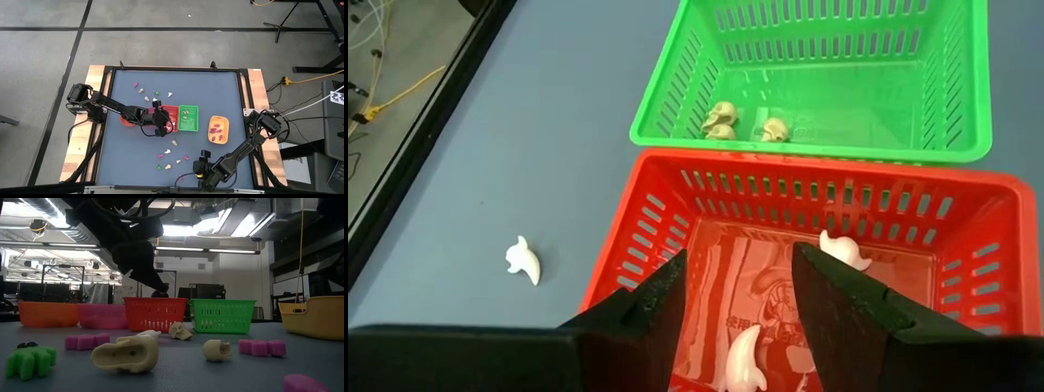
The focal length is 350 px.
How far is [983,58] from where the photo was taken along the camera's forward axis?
0.447 feet

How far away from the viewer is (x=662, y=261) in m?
0.186

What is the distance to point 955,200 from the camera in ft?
0.424

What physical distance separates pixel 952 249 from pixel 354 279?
42.6 cm

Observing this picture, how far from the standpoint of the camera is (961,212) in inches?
5.22

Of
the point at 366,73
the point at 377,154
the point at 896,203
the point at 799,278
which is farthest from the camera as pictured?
the point at 366,73

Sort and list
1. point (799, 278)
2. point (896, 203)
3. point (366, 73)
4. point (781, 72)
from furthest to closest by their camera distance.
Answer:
point (366, 73)
point (781, 72)
point (896, 203)
point (799, 278)

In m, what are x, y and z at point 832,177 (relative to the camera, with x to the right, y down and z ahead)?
(0.054, -0.009, 0.142)

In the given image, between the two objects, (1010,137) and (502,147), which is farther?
(502,147)

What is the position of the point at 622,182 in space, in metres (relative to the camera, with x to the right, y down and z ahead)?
(-0.053, -0.011, 0.244)

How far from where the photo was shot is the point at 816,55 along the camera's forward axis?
0.223 m

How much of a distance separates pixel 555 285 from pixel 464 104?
0.247m

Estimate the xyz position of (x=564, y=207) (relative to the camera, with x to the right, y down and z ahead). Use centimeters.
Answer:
(-9.7, 0.6, 25.2)

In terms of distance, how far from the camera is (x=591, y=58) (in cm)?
31.7

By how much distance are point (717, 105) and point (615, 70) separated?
122mm

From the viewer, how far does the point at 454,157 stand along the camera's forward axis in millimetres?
323

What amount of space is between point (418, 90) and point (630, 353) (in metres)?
1.959

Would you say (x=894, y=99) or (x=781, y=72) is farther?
(x=781, y=72)

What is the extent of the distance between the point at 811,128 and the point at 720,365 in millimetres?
141

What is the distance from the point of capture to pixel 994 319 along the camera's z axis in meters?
0.113

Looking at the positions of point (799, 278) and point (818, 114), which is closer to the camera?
point (799, 278)

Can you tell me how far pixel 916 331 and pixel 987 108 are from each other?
0.114m

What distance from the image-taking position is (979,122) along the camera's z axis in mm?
126
